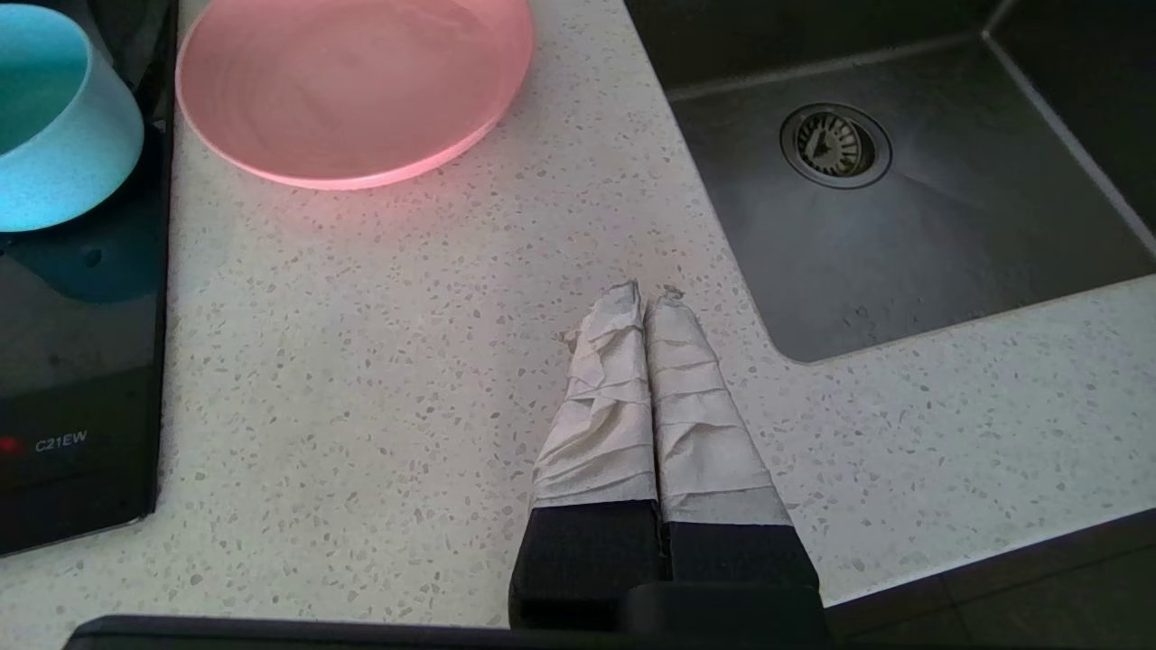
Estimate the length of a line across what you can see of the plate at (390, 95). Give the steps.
Real size ≈ 18.7 cm
Edges: (178, 95), (516, 95)
Apparent size = 516 - 178 = 338 px
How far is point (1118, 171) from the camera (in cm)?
56.6
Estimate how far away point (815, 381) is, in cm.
27.8
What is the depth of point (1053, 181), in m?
0.588
